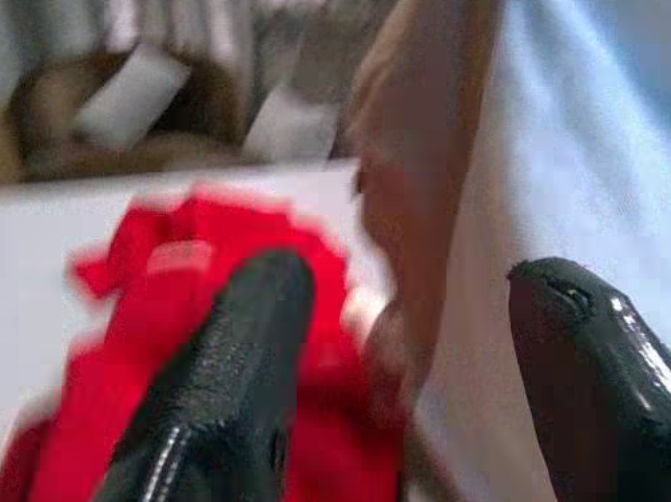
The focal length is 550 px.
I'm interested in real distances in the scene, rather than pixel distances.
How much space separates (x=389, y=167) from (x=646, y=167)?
8.2 centimetres

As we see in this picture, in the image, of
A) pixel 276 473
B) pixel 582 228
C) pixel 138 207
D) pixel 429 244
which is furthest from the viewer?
pixel 138 207

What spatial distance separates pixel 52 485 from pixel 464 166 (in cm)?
21.7

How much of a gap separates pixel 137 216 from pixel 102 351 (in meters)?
0.243

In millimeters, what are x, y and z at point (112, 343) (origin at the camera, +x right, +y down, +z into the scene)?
(-130, 55, 326)

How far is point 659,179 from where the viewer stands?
146 mm

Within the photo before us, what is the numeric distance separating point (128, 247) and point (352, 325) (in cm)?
25.7

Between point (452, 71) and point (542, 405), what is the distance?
4.68 inches

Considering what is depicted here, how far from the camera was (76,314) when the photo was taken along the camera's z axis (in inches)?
17.27

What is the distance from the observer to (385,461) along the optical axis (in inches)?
10.56

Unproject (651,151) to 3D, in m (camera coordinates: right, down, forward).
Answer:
(0.091, -0.029, 0.149)

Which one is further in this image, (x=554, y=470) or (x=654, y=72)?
(x=654, y=72)

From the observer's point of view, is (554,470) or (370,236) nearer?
(554,470)

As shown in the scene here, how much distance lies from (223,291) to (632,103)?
134 millimetres

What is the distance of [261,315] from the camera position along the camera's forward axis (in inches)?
2.95

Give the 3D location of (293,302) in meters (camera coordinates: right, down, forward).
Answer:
(-0.007, 0.008, 0.087)

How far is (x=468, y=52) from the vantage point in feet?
0.543

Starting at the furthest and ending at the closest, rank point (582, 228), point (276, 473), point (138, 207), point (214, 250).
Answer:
1. point (138, 207)
2. point (214, 250)
3. point (582, 228)
4. point (276, 473)

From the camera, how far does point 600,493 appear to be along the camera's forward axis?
0.223 feet

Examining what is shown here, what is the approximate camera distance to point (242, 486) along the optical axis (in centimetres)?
6.4

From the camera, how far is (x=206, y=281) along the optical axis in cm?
37.7

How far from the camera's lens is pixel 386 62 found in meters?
0.177
